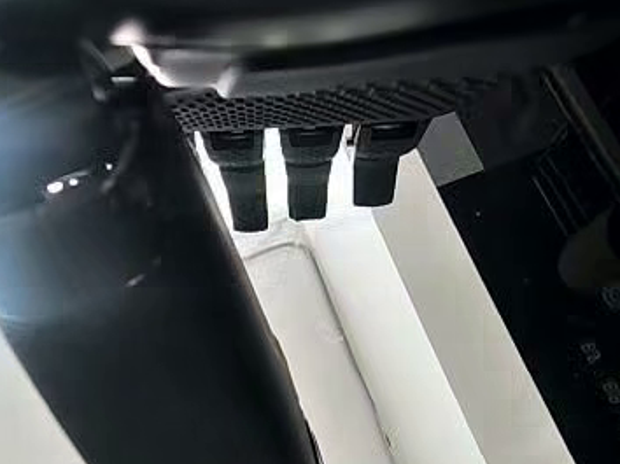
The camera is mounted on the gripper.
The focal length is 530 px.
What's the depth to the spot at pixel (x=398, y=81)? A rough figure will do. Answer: About 7 cm from the camera.
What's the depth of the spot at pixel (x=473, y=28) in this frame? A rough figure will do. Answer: Approximately 5 cm.
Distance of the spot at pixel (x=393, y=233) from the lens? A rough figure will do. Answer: Depth: 29 cm.
